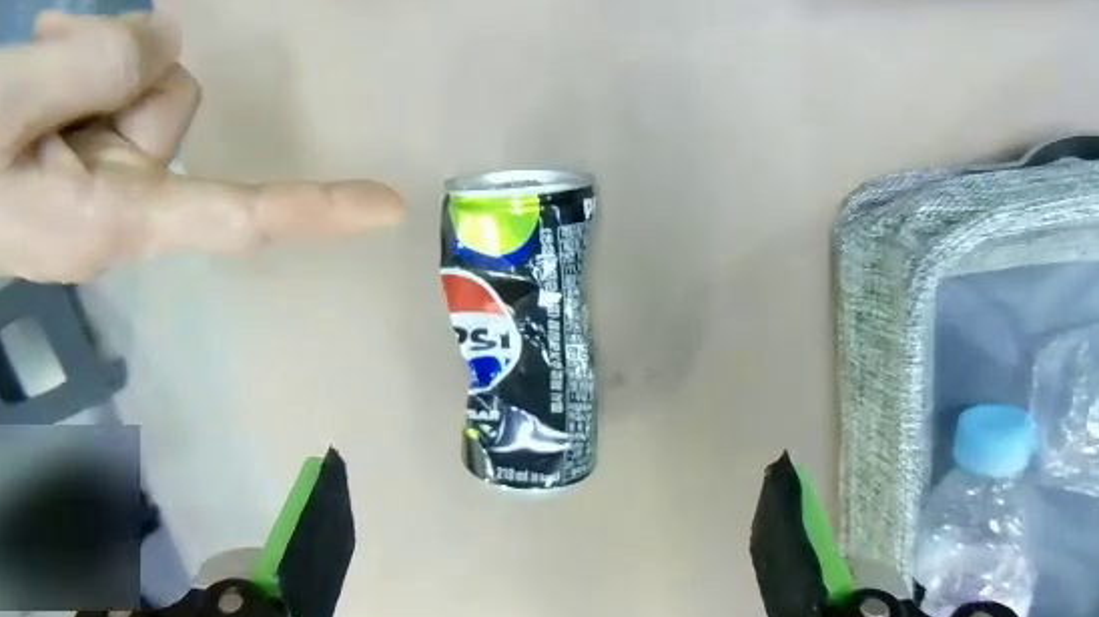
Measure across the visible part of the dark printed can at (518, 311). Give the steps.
Actual span ~ 12.1 cm
Opposite edges: (518, 171), (518, 489)
Span in pixels = 489 - 171 = 318 px
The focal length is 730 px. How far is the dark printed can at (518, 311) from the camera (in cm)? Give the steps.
Distance = focal length * actual span / span in pixels = 730 * 12.1 / 318 = 27.8 cm
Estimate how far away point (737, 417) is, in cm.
29.9
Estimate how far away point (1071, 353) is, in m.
0.240
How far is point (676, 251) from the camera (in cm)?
28.1
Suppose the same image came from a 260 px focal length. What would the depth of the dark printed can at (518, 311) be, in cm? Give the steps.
Distance = focal length * actual span / span in pixels = 260 * 12.1 / 318 = 9.9 cm
